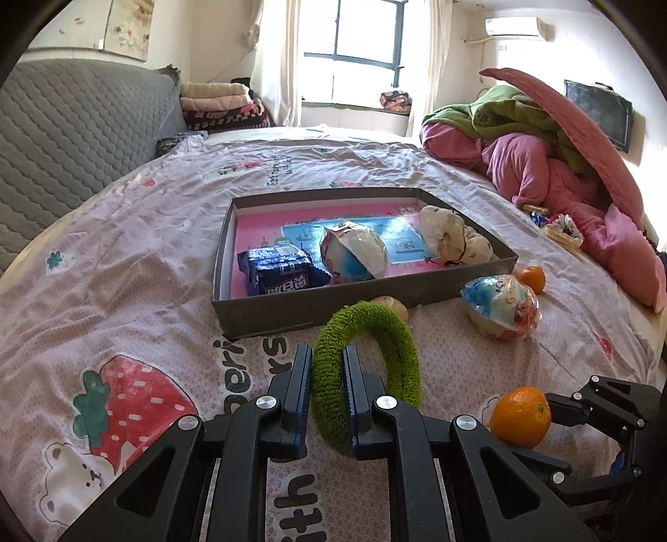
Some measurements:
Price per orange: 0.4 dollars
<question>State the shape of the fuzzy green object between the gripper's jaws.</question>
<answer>A ring</answer>
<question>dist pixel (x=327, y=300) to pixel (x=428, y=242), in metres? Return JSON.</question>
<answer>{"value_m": 0.147}</answer>
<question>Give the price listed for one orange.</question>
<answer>0.4 dollars</answer>
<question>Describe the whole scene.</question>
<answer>A black gripper holds a fuzzy green ring over a bed with a patterned sheet. On the bed are a shallow box with several items in it, some small orange fruits and a wrapped item. Rumpled bedding, a window, a dark screen and a wall-mounted air conditioner are in the background.</answer>
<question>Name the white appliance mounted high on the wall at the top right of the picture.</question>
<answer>It is an air conditioner.</answer>
